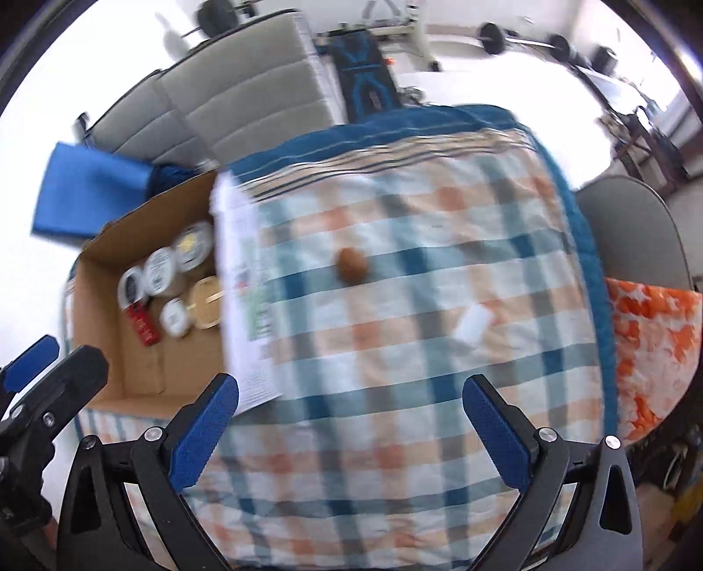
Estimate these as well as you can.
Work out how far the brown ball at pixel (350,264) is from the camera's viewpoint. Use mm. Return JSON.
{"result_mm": 286}

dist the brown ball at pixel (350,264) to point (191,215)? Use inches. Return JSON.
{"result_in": 9}

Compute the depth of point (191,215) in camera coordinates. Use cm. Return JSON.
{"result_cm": 29}

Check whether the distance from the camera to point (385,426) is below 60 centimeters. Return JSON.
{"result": true}

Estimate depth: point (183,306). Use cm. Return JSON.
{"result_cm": 31}

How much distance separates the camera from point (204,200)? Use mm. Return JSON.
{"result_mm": 270}

